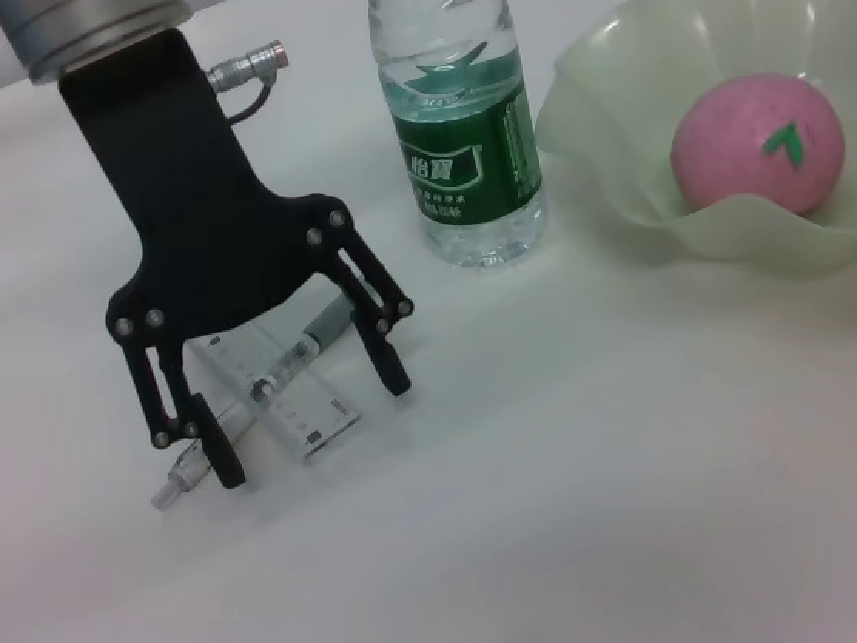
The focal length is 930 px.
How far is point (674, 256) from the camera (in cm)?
40.8
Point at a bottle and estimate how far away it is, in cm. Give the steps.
Location: (458, 88)
Edge pixels: (386, 97), (521, 65)
Apparent size = sqrt((521 - 386)**2 + (97 - 65)**2) = 139 px
Real size ~ 5.7 cm
Depth = focal length * real size / apparent size = 930 * 5.7 / 139 = 38.1 cm
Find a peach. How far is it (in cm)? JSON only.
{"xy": [757, 147], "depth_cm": 37.4}
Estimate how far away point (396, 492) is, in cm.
34.4
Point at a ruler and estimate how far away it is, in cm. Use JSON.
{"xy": [273, 398], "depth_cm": 38.8}
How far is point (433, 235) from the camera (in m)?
0.436
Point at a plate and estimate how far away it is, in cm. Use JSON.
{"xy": [638, 195], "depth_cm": 41.1}
